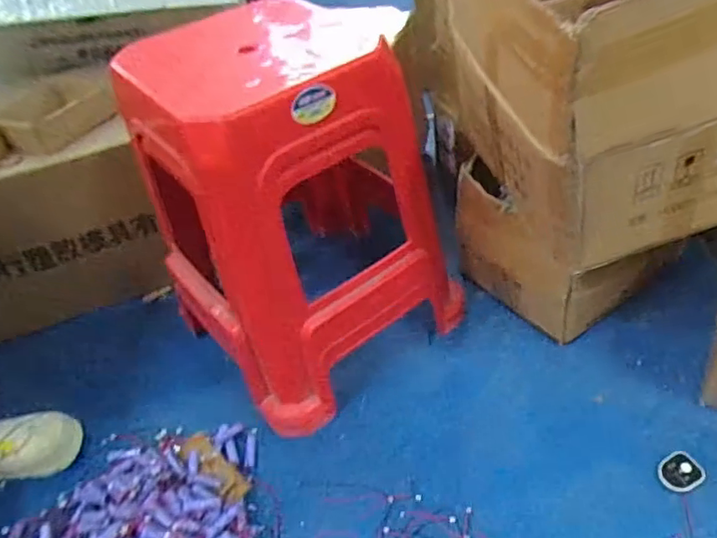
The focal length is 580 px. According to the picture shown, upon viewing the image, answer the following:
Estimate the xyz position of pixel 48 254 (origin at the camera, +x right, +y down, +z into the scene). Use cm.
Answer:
(-55.0, -2.4, 111.6)

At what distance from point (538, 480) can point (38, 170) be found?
3.479ft

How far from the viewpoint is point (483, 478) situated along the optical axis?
31.49 inches

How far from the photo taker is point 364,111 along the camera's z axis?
743mm

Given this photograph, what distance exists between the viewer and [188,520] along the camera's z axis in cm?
77.9

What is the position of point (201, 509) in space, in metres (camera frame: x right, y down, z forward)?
(-0.208, 0.326, 0.799)

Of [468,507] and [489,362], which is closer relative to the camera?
[468,507]

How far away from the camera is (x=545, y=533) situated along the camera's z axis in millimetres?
724

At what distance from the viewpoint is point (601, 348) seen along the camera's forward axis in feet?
3.042

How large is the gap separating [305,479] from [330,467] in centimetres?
3.9

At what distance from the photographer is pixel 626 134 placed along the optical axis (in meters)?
0.768

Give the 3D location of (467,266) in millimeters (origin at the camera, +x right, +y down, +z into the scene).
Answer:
(208, -5, 1071)

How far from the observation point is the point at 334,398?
927 millimetres

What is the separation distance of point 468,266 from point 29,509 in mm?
786

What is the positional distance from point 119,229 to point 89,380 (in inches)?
11.15

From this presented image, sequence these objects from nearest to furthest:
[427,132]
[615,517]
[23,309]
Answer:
[615,517] < [23,309] < [427,132]

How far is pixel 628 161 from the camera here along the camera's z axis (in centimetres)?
63.6

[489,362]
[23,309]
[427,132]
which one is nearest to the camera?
[489,362]

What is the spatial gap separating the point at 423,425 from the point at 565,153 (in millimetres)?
482

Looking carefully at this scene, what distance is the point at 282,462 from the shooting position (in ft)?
2.895

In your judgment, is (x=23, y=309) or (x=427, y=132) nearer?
(x=23, y=309)

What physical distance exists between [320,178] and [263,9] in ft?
1.137

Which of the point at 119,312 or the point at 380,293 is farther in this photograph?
the point at 119,312
